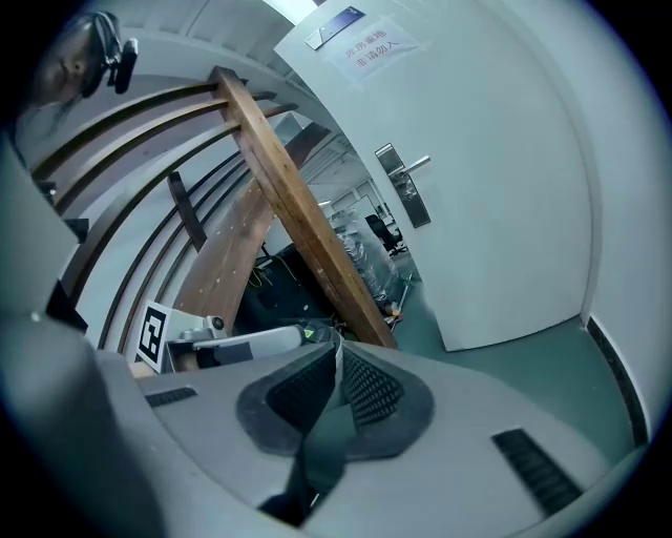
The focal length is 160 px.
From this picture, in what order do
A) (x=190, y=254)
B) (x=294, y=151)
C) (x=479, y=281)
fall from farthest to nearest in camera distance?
(x=190, y=254) > (x=294, y=151) > (x=479, y=281)

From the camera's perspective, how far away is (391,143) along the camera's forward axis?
478mm

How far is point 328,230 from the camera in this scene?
2.517ft

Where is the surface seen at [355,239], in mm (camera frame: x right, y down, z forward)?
(148, -235, 1282)

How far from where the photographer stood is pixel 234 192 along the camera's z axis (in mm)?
1947

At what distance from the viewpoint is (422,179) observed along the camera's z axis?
49.5 cm

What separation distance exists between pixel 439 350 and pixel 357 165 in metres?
4.170

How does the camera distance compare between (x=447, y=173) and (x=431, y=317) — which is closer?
(x=447, y=173)

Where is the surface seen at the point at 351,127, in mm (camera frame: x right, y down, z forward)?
(54, -548, 501)

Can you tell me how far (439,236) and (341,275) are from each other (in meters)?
0.454

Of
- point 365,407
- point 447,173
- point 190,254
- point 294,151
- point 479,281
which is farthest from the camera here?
point 190,254

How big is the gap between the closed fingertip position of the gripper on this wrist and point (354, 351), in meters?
0.023

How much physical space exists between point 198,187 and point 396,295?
2691 millimetres

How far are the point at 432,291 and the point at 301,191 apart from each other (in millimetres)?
778

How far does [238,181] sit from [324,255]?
2345mm

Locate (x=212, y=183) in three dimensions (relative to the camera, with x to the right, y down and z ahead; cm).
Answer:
(-170.5, -115.3, 168.6)

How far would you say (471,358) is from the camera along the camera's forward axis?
680 millimetres

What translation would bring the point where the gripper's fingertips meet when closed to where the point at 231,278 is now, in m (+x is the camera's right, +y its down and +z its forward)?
(-0.362, -0.013, 0.387)

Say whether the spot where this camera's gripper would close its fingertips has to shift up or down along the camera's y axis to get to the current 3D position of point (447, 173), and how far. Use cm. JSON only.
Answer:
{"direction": "up", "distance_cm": 38.5}

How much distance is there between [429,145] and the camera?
0.426m

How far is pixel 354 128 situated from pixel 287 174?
0.354m

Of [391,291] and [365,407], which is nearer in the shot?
[365,407]

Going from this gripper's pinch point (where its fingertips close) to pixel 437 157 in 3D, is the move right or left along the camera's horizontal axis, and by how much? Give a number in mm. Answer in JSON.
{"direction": "right", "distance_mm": 357}

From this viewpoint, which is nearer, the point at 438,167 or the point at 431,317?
the point at 438,167

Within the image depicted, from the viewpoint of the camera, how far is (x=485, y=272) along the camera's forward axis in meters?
0.526

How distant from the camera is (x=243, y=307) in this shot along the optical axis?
1011 mm

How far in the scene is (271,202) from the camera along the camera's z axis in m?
0.713
